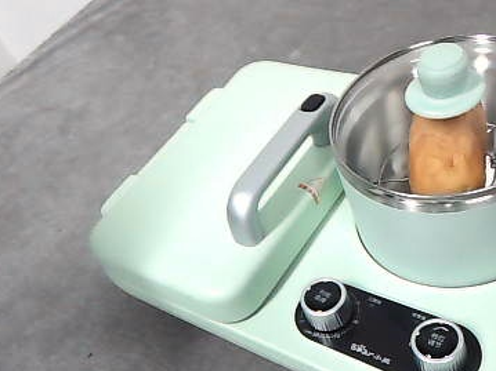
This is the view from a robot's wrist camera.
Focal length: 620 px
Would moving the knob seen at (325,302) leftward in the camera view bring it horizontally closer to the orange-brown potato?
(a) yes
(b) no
b

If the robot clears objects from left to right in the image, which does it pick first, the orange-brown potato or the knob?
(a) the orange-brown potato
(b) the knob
b

